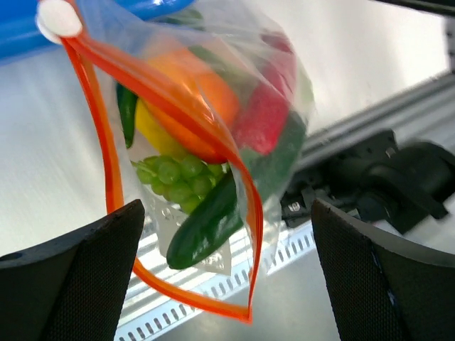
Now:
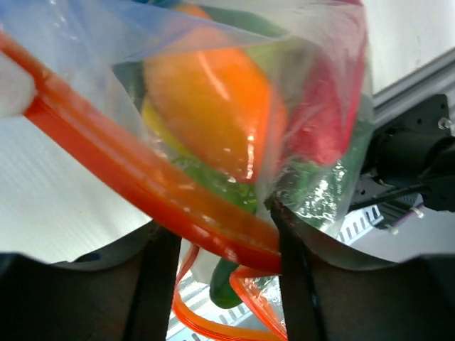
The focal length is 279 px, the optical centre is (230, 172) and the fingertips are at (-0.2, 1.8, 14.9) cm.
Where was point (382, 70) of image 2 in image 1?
[337, 107]
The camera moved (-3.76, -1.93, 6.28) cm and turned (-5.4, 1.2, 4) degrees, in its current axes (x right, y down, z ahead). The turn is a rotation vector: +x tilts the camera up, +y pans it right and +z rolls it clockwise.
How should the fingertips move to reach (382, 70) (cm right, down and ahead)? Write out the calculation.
Match in image 1: (337, 107)
Lens distortion: small
With the camera's turn undone = (337, 107) rotated by (5.4, -1.2, -4) degrees = (327, 72)
Disparity in x = 327 - 382 = -55 px
Pixels from centre = 327 - 230 = 97 px
Depth = (focal length × move right - pixels from centre × move ahead) / disparity = (279 × (-3.76) - 97 × 6.28) / (-55) = (-1049.04 - 609.16) / (-55) = -1658.2 / (-55) = 30.1 cm
Right of the camera ≈ 16.6 cm
Down from the camera ≈ -11.2 cm
Offset = (right, down, depth) - fingertips = (16.6, -11.2, 30.1) - (-0.2, 1.8, 14.9) = (16.8, -13.0, 15.2) cm
If I closed now, would that point be between the fingertips? no
